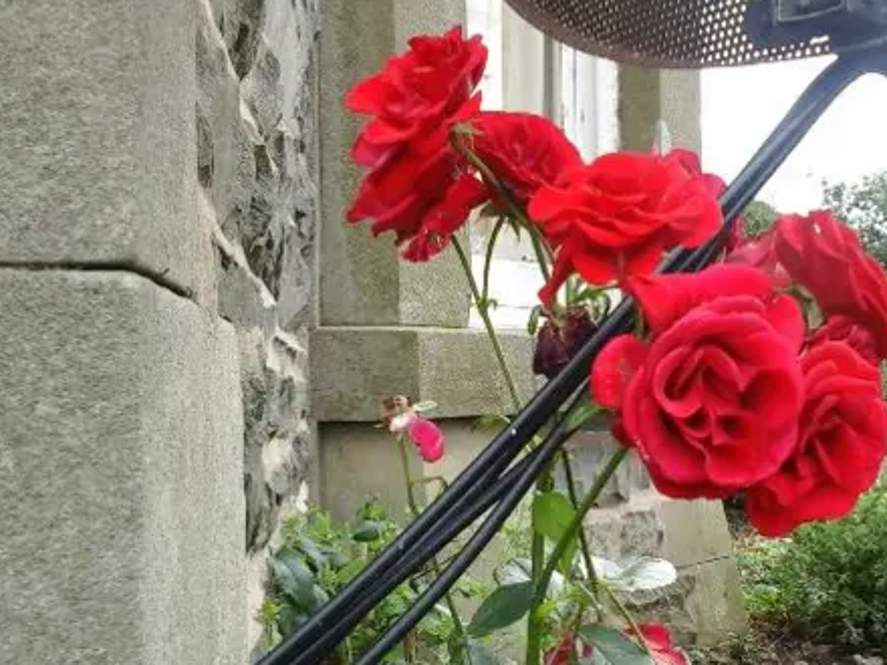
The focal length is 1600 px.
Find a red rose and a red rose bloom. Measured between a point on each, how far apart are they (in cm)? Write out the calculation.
Red rose: at (706, 379), depth: about 52.5 cm
Red rose bloom: at (418, 142), depth: about 60.5 cm
Difference across the image: about 13.7 cm
Depth difference = 60.5 - 52.5 = 8.0 cm
Straight-line distance = sqrt(difference across the image^2 + depth difference^2) = sqrt(13.7^2 + 8.0^2) = 15.9 cm
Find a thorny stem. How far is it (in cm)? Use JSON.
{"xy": [535, 633], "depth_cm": 65.3}
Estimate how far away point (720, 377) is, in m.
0.523
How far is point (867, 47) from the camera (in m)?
0.566
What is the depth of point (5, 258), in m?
0.536
